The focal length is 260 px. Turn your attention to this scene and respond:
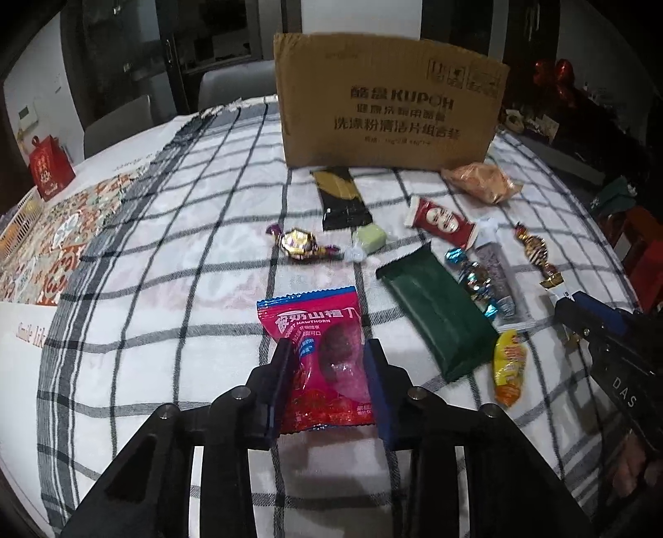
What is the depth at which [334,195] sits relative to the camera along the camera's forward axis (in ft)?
0.70

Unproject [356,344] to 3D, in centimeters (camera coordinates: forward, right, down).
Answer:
(12.3, 1.4, 3.1)

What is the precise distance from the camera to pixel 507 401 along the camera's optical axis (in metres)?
0.11

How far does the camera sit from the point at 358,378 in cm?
11.3

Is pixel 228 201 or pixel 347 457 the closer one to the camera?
pixel 347 457

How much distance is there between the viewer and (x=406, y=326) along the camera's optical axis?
0.501ft

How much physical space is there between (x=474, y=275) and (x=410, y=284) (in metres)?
0.05

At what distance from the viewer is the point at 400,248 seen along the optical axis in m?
0.19

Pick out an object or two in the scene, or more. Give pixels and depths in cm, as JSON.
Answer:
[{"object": "purple-gold candy", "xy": [298, 244], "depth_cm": 17.6}, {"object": "yellow candy", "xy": [509, 364], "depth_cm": 11.5}, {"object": "pink hawthorn snack packet", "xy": [321, 331], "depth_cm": 12.2}, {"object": "green cube", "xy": [369, 240], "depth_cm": 18.2}, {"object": "dark green packet", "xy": [435, 311], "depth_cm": 14.8}, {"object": "red packet", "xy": [441, 219], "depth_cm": 18.5}]

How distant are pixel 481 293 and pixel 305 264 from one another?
0.13 metres

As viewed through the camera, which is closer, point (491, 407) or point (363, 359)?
point (491, 407)

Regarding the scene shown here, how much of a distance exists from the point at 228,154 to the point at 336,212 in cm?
21.3

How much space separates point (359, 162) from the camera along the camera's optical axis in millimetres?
252

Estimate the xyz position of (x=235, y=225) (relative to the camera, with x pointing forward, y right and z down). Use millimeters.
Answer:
(211, -83, -50)

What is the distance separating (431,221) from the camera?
19.0 cm

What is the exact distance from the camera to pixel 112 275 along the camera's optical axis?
183mm

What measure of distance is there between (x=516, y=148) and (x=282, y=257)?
1.648ft

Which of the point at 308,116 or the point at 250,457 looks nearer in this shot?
the point at 250,457
